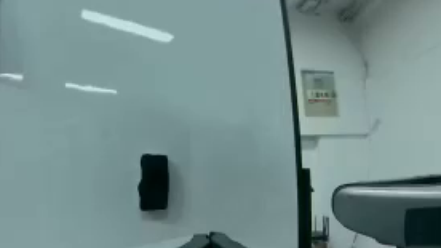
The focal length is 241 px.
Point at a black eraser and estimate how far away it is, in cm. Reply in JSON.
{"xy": [152, 181], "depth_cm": 47.5}
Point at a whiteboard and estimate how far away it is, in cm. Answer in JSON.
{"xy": [82, 122], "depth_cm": 48.0}
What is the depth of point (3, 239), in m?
0.378
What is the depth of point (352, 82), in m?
2.919
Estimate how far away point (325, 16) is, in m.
3.059
